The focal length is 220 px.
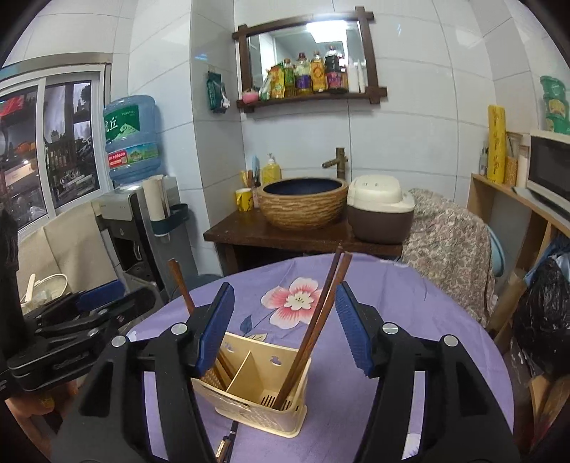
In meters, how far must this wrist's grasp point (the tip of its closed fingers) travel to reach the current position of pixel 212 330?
0.06

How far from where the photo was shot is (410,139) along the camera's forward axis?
0.89 m

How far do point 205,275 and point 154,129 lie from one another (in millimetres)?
758

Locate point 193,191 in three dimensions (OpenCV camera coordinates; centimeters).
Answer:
(-41.1, -17.1, 91.1)

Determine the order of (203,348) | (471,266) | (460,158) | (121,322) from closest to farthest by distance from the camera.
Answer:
1. (203,348)
2. (121,322)
3. (471,266)
4. (460,158)

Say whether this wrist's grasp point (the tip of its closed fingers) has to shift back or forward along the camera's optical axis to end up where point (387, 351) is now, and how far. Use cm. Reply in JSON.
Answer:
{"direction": "back", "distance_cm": 5.9}

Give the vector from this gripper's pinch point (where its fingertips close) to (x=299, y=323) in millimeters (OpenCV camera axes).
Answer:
(26, 151, 280)

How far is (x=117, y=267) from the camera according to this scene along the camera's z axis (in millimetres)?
897

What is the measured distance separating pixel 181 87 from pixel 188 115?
0.475 feet

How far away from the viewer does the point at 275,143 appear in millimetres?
1116

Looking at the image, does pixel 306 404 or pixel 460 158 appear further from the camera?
pixel 460 158

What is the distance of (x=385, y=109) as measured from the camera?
2.846 feet

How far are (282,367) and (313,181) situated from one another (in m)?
0.91

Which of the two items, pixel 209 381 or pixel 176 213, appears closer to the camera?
pixel 209 381

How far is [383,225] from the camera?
0.63 m

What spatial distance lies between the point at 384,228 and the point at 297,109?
758mm

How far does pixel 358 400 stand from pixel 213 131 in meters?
1.07

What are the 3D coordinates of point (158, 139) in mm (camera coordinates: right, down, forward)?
(-602, -430, 851)

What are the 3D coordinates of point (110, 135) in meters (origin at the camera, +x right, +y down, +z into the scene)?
(-0.728, -0.393, 0.630)

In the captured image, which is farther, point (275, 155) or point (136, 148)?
point (275, 155)

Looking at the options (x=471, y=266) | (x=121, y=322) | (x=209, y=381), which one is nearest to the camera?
(x=121, y=322)

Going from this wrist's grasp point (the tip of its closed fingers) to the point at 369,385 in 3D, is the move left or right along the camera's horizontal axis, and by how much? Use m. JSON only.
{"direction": "right", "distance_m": 0.131}

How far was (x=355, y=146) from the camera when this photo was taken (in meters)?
0.99

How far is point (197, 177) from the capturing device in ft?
2.87

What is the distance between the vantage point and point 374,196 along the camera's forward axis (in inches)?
23.89

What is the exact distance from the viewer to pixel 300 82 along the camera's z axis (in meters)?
0.86

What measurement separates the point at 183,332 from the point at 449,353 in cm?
10.9
